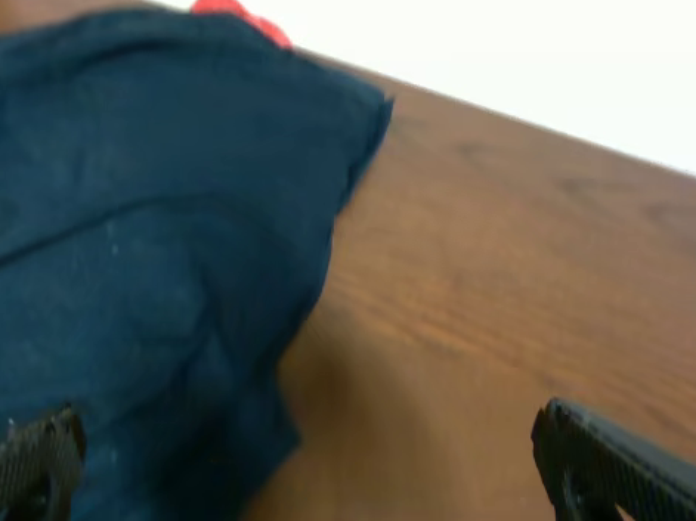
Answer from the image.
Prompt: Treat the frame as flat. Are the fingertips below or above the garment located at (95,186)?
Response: In the frame, the fingertips are below the garment located at (95,186).

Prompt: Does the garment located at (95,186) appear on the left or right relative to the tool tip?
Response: My answer: left.

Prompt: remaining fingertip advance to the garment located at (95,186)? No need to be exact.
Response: 18 cm along the approach axis.

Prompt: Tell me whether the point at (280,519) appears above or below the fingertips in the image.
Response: The point at (280,519) appears below the fingertips in the image.

